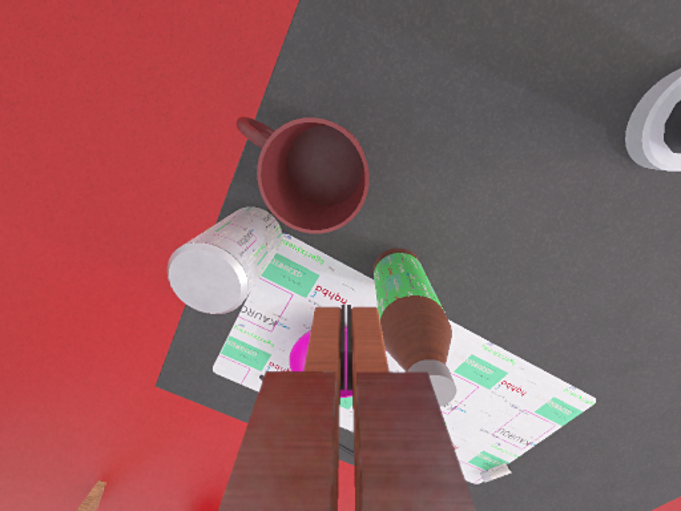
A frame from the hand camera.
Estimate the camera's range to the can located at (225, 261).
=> 8.3 inches.
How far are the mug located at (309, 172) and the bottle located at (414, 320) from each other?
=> 7.3 inches.
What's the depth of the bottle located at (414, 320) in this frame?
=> 8.3 inches.
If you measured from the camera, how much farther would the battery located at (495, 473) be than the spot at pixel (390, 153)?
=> 7.4 inches.
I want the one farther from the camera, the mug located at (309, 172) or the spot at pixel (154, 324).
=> The spot at pixel (154, 324).
